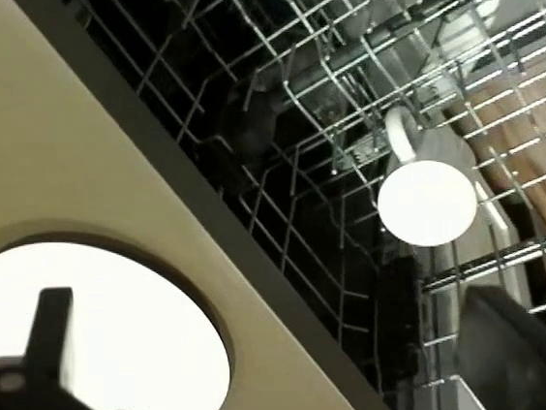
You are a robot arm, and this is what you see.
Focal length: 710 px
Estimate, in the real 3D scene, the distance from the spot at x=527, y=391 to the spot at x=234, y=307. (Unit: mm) ~334 millimeters
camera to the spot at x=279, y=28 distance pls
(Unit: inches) It's about 28.0 inches away.
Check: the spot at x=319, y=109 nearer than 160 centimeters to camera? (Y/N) Y
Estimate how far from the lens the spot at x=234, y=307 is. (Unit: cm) About 46.7 centimeters from the camera.
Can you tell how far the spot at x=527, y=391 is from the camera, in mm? 143 millimeters from the camera.
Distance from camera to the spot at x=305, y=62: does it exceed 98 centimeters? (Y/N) N
